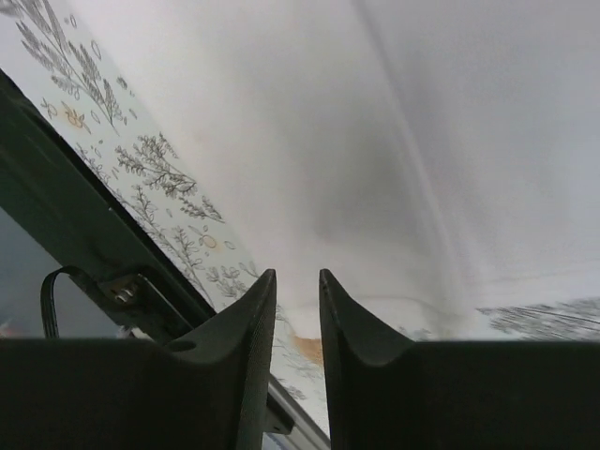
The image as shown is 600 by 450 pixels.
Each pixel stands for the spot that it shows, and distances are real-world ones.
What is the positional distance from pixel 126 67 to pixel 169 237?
10.1cm

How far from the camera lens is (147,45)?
0.148 m

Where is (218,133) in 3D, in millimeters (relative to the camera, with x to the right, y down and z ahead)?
(-36, -42, 162)

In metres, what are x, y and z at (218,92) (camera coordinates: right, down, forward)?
(-0.033, -0.056, 0.149)

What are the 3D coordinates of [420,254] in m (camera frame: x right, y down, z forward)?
(0.052, 0.011, 0.160)

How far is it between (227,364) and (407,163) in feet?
0.334

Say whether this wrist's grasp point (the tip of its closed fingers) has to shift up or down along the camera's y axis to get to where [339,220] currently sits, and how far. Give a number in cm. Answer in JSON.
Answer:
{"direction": "up", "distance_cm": 2.3}

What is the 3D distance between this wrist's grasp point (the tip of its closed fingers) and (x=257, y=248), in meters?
0.056

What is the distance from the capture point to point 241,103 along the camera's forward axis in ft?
0.486

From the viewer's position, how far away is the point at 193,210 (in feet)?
0.658

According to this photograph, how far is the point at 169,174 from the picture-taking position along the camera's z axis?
0.626 feet

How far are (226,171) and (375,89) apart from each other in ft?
0.264

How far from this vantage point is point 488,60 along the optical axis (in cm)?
10.7

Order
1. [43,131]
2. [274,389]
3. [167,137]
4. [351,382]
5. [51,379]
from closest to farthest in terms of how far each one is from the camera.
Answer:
[51,379] → [351,382] → [167,137] → [43,131] → [274,389]

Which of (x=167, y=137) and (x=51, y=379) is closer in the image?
(x=51, y=379)

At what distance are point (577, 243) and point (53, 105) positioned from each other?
0.248 m

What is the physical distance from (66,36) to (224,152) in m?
0.086

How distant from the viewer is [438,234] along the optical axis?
5.91 inches

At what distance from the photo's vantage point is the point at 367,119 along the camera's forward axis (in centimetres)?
13.2

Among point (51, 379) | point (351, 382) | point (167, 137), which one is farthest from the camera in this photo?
point (167, 137)

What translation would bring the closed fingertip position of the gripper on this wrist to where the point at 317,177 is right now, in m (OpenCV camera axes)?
(0.009, -0.041, 0.007)

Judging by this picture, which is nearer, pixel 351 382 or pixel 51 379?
pixel 51 379

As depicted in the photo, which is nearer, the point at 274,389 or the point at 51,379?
the point at 51,379

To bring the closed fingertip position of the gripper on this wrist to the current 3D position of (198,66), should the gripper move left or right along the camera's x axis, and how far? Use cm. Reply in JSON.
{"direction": "left", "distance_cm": 3.9}

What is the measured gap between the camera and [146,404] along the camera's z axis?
0.039 meters

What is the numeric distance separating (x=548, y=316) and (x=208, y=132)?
6.54 inches

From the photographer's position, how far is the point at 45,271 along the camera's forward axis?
1.104ft
